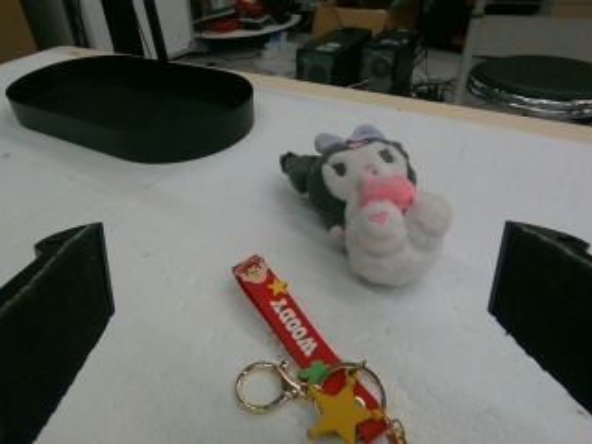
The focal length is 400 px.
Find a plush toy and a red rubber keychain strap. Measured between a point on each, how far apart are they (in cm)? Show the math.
Plush toy: at (389, 219), depth ≈ 18.9 cm
Red rubber keychain strap: at (263, 287), depth ≈ 20.8 cm
Difference across the image ≈ 6.9 cm
Depth difference = 20.8 − 18.9 = 1.9 cm
Distance = √(difference across the image² + depth difference²) = √(6.9² + 1.9²) = 7.2 cm
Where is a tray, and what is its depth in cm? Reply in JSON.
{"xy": [152, 111], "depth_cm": 42.6}
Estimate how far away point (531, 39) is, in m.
1.824
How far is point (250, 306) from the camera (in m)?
0.216
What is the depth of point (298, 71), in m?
1.611
